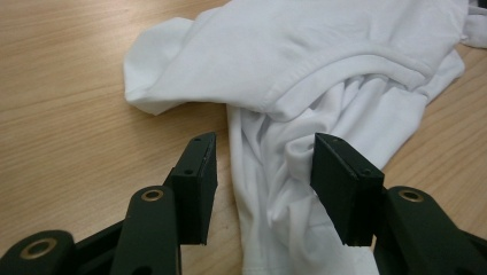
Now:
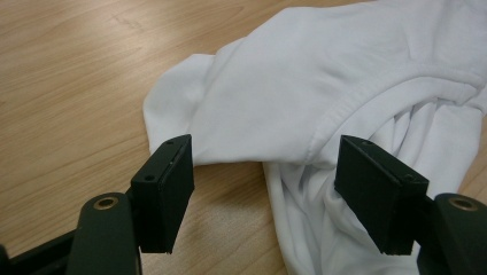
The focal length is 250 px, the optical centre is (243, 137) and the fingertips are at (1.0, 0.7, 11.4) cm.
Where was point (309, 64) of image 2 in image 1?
[277, 33]
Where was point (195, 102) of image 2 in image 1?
[172, 59]
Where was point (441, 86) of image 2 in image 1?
[392, 66]
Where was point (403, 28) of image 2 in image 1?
[369, 16]
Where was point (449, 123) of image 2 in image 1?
[397, 102]
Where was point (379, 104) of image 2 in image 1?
[333, 69]
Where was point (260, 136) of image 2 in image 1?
[224, 82]
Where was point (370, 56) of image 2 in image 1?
[333, 33]
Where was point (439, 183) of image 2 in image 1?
[376, 148]
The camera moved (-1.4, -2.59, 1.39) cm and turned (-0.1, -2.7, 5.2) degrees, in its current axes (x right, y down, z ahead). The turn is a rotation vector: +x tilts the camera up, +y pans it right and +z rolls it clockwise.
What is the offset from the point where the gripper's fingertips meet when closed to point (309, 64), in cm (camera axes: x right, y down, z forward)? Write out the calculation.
Match in image 1: (277, 33)
Lens distortion: small
Without the rotation = (277, 33) rotated by (0.1, 2.7, -5.2) degrees = (279, 29)
Disparity in y = 29 - 64 = -35 px
Pixels from centre = 29 - 137 = -108 px
Depth = (focal length * move down - pixels from centre * move ahead) / disparity = (250 * (-2.59) - (-108) * 1.39) / (-35) = (-647.5 - (-150.12)) / (-35) = -497.38 / (-35) = 14.2 cm
Right of the camera = (x - centre x) * depth / focal length = (309 - 243) * 14.2 / 250 = 3.7 cm
Down from the camera = (y - centre y) * depth / focal length = (64 - 137) * 14.2 / 250 = -4.1 cm
Offset = (right, down, depth) - fingertips = (3.7, -4.1, 14.2) - (1.0, 0.7, 11.4) = (2.7, -4.8, 2.8) cm
Between the fingers? no
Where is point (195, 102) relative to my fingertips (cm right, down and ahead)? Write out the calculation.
Match in image 1: (172, 59)
Lens distortion: small
Without the rotation = (172, 59) rotated by (0.1, 2.7, -5.2) degrees = (178, 66)
Disparity in y = 66 - 102 = -36 px
Pixels from centre = 66 - 137 = -71 px
Depth = (focal length * move down - pixels from centre * move ahead) / disparity = (250 * (-2.59) - (-71) * 1.39) / (-36) = (-647.5 - (-98.69)) / (-36) = -548.81 / (-36) = 15.2 cm
Right of the camera = (x - centre x) * depth / focal length = (195 - 243) * 15.2 / 250 = -2.9 cm
Down from the camera = (y - centre y) * depth / focal length = (102 - 137) * 15.2 / 250 = -2.1 cm
Offset = (right, down, depth) - fingertips = (-2.9, -2.1, 15.2) - (1.0, 0.7, 11.4) = (-3.9, -2.8, 3.8) cm
Between the fingers? no
